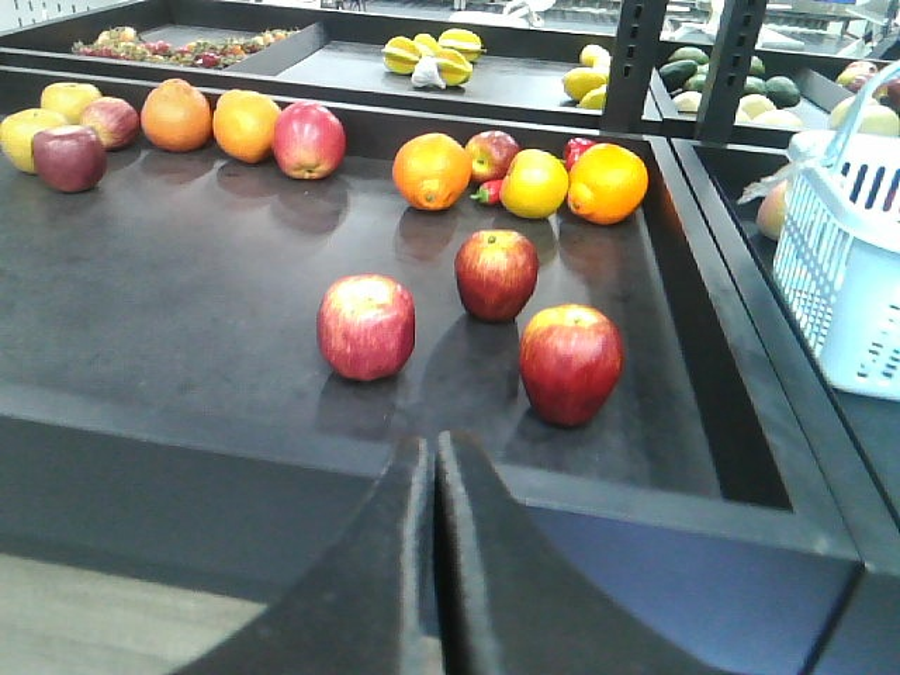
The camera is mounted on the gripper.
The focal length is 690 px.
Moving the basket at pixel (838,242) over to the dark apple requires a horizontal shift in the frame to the left.
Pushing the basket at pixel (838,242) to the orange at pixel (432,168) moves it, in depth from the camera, farther
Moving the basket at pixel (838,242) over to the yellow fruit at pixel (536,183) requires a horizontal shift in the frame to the left.
